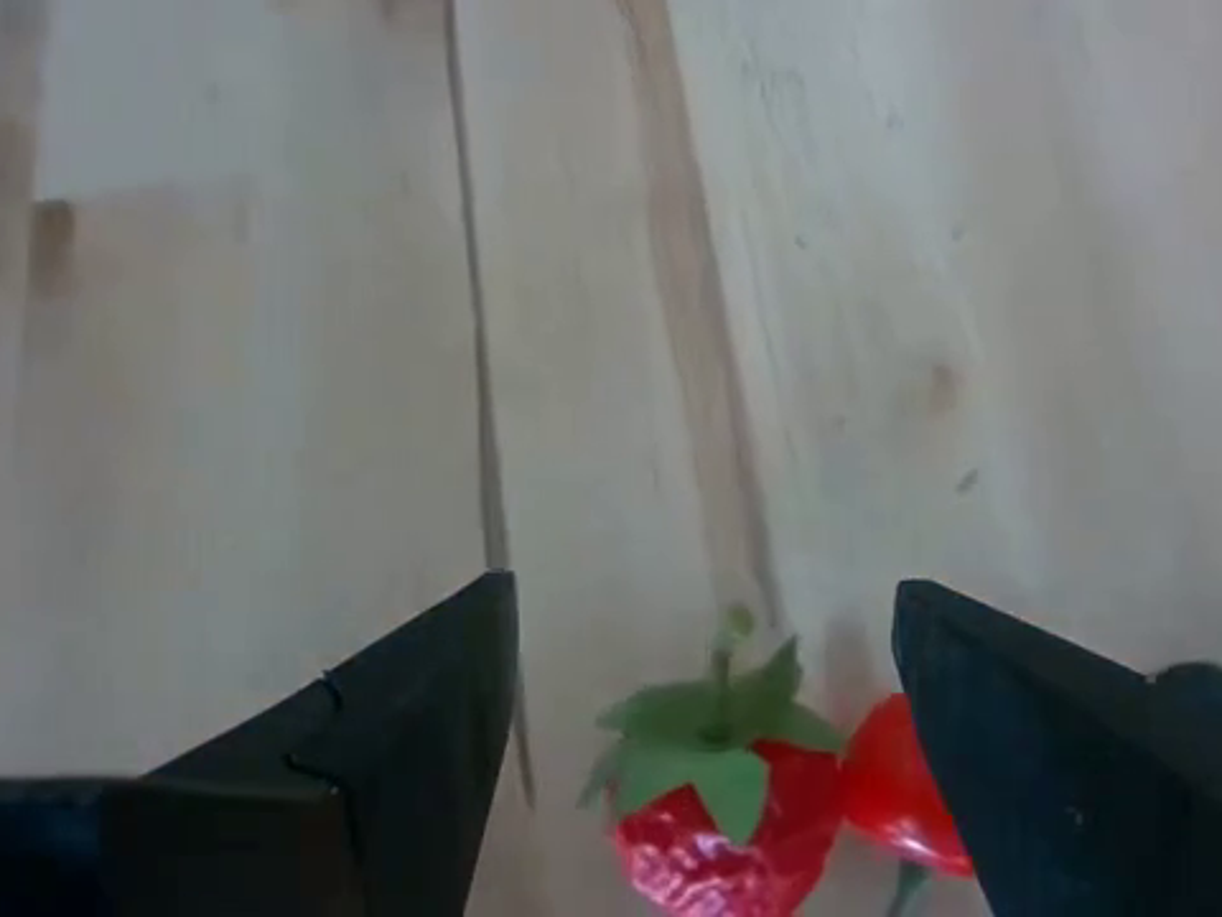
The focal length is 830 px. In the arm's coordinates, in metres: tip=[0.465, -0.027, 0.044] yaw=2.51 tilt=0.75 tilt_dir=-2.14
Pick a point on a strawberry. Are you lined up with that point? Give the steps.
Strawberry: at (709, 790)
Going straight down, the gripper lands at: (706, 642)
Gap right in the image ≈ -0.001 m
Gap up in the image ≈ -0.023 m
Image right, in the arm's axes = (cos(yaw), sin(yaw)) = (cos(2.51), sin(2.51)) = (-0.807, 0.590)
Image up, in the arm's axes = (-sin(yaw), cos(yaw)) = (-0.590, -0.807)
Move = gap right × image right + gap up × image up = -0.001 × (-0.807, 0.590) + (-0.023) × (-0.590, -0.807) = (0.014, 0.018) m
New position = tip + move = (0.465, -0.027) + (0.014, 0.018) = (0.479, -0.009) m
Length of the move = √(0.014² + 0.018²) = 0.023 m
Lined up (within 0.02 m)? 0.023 ≥ 0.02, so no
